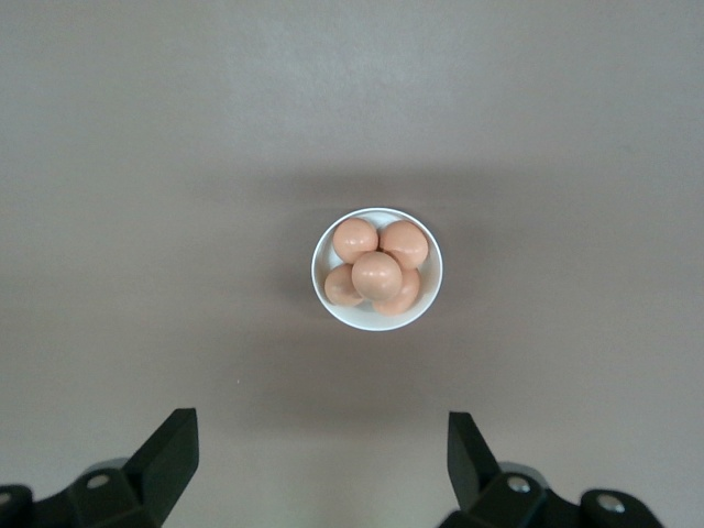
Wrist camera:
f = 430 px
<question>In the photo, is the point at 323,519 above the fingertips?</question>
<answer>no</answer>
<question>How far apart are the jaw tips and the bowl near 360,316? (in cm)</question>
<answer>25.1</answer>
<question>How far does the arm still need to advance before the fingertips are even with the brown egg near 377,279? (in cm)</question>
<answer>20.0</answer>
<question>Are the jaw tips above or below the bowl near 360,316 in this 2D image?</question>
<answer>below</answer>
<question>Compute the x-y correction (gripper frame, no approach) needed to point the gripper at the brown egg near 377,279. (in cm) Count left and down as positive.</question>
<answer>-3.2, -2.5</answer>
